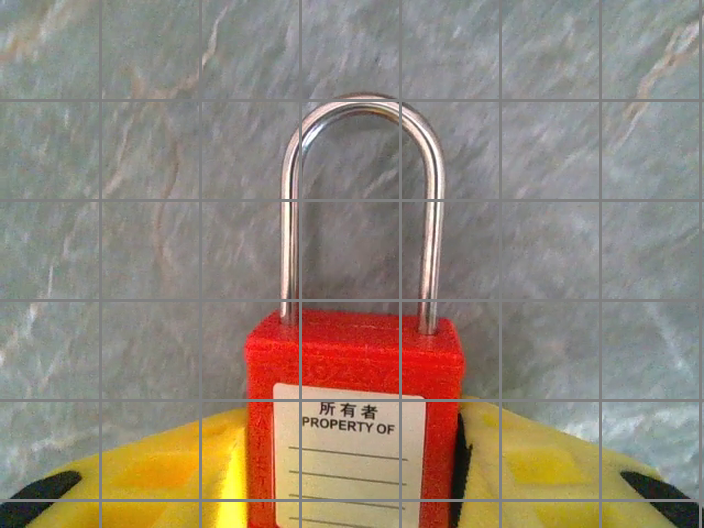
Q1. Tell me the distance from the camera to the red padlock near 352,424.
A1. 7.7cm

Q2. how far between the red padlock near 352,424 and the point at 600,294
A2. 5.5cm

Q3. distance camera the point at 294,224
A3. 8.5cm

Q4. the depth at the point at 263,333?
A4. 8.0cm

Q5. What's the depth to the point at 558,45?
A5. 7.9cm

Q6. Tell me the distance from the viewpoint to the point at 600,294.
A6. 8.6cm

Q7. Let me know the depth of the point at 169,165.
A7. 9.3cm

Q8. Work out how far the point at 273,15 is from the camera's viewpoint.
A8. 8.5cm

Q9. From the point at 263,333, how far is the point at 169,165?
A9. 4.3cm

